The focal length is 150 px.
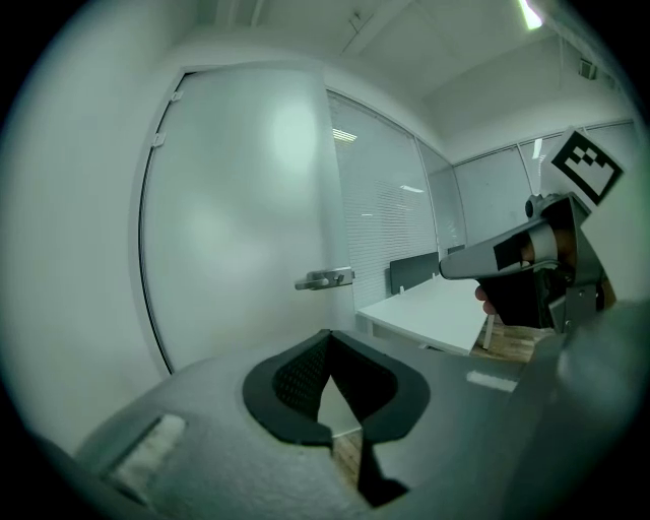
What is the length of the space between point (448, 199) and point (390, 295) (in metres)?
1.66

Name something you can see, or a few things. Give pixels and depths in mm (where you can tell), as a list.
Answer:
- door [244, 202]: 595 mm
- handle [325, 281]

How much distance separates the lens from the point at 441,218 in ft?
4.76

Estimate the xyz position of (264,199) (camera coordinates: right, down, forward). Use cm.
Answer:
(-27.9, -26.3, 63.9)

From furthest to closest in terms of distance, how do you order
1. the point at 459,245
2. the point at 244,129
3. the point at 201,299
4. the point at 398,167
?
the point at 459,245, the point at 398,167, the point at 244,129, the point at 201,299

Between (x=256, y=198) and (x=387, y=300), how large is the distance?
0.92m

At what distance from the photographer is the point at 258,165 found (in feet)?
2.04

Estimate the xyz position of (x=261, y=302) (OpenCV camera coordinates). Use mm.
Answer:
(-283, 193, 623)

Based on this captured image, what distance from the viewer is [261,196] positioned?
2.075 feet

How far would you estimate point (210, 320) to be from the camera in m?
0.51

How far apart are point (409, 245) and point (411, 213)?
278mm

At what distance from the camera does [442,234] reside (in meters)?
1.44

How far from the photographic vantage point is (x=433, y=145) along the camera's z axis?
5.210 feet

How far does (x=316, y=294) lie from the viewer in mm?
751

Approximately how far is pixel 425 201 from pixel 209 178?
165.6 cm

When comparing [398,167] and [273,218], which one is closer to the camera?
[273,218]

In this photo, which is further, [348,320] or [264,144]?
[348,320]

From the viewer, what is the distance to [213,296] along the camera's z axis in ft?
1.73
